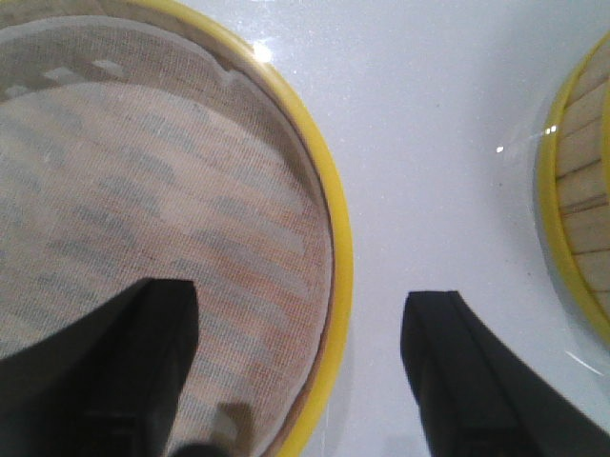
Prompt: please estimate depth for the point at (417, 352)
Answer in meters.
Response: 0.099 meters

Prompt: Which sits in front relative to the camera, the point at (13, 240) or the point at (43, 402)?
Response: the point at (43, 402)

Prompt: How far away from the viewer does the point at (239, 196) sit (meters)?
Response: 0.212 meters

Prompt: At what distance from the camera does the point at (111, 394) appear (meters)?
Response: 0.073 meters

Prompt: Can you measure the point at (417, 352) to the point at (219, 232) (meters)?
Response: 0.128 meters

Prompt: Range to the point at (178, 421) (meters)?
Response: 0.192 meters

